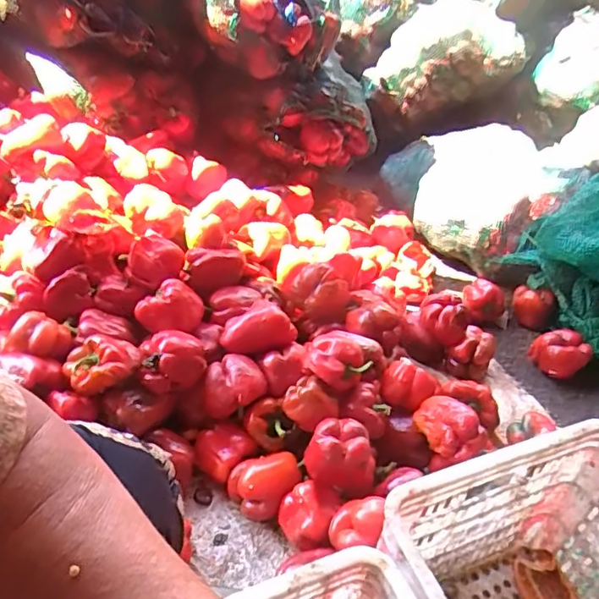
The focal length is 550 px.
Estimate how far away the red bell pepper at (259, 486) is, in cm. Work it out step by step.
Opposite edges: (227, 479), (301, 479)
Real size ≈ 11.5 cm
Apparent size = 301 − 227 = 74 px
Depth = focal length × real size / apparent size = 550 × 11.5 / 74 = 85.5 cm
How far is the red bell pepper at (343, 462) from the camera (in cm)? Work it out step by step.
Opposite edges: (347, 418), (347, 497)
Real size ≈ 11.7 cm
Apparent size = 497 − 418 = 79 px
Depth = focal length × real size / apparent size = 550 × 11.7 / 79 = 81.5 cm
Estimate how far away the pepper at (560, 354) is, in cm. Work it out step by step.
Opposite edges: (540, 371), (580, 334)
Real size ≈ 11.6 cm
Apparent size = √((580 − 540)² + (371 − 334)²) = 54 px
Depth = focal length × real size / apparent size = 550 × 11.6 / 54 = 118.1 cm
